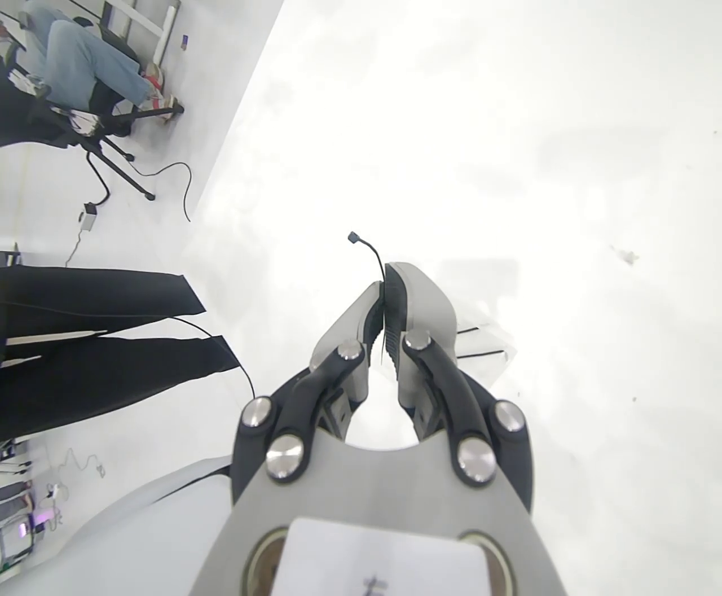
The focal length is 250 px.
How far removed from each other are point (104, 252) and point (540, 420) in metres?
3.35

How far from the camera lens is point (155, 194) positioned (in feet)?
6.03

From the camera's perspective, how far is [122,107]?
166.2 cm

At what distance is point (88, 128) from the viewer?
132.4 centimetres

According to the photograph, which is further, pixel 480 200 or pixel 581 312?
pixel 480 200

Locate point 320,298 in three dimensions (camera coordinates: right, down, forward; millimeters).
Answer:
(-81, 25, 326)

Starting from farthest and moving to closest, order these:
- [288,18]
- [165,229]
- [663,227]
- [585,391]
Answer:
[165,229], [288,18], [585,391], [663,227]

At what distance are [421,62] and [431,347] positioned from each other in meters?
0.31

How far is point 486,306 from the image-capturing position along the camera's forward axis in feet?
0.77

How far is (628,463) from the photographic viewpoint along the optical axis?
19.0 centimetres

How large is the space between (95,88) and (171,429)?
82.91 inches

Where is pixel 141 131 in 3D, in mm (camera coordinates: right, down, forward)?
(-1825, -1110, 1901)

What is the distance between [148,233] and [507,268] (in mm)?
2550

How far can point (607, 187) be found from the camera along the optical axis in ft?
0.64

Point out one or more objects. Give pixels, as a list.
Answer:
- thin black plastic zip tie (353,237)

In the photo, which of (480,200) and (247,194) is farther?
(247,194)

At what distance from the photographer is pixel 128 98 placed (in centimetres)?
153.0

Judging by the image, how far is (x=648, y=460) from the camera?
0.605 ft
